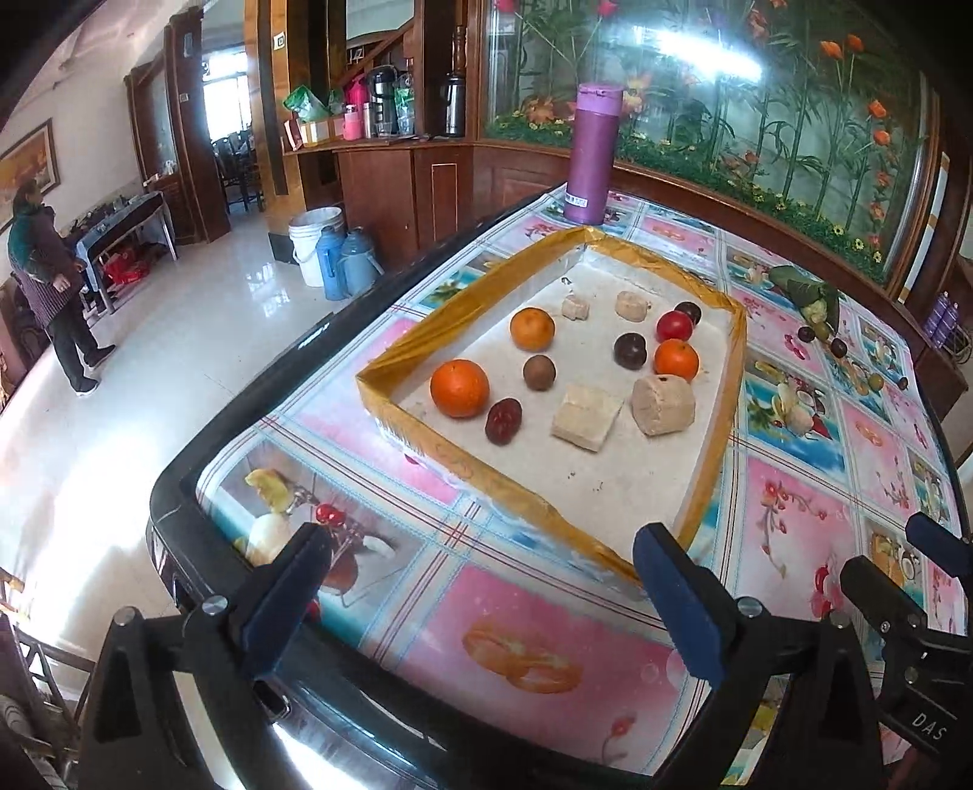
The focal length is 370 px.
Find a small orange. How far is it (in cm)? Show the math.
Pixel: (532, 327)
Opposite edges: (509, 324), (554, 334)
Apparent size = √((554 - 509)² + (334 - 324)²) = 46 px
Real size ≈ 3.3 cm
Depth = focal length · real size / apparent size = 370 · 3.3 / 46 = 26.5 cm
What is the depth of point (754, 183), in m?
0.85
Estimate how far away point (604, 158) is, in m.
0.40
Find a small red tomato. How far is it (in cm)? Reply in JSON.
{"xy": [674, 324], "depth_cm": 27.3}
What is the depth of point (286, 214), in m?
1.75
